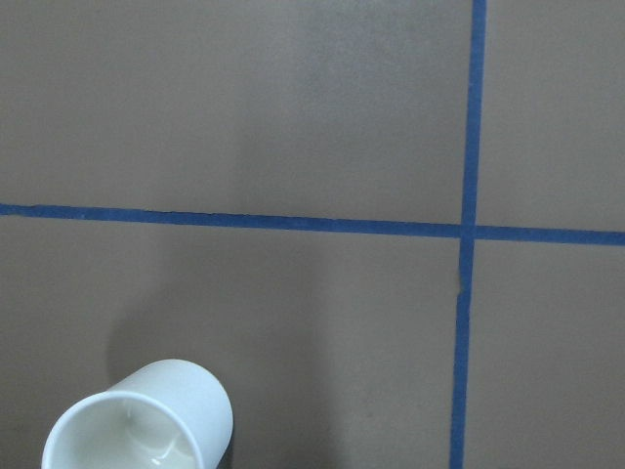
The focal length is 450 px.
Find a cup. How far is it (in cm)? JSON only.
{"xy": [163, 405], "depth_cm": 25.9}
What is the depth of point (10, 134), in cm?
35.0
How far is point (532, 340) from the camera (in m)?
0.322
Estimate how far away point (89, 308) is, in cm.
34.7
